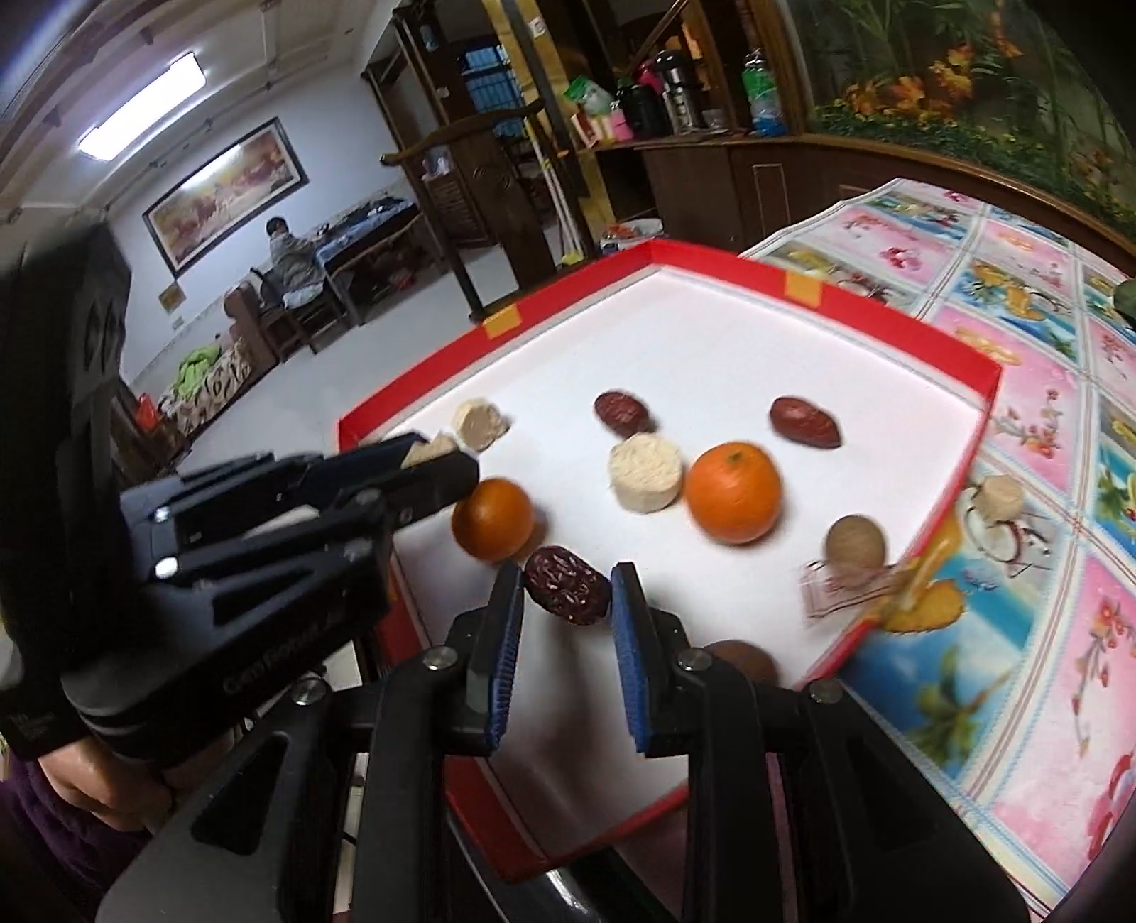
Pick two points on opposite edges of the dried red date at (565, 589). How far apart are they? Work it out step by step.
Actual size ≈ 1.8 cm
Edge pixels: (550, 613), (584, 561)
Size in pixels = √((584 - 550)² + (613 - 561)²) = 62 px
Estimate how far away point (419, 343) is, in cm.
239.6
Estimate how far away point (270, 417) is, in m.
2.596
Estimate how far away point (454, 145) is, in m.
0.850
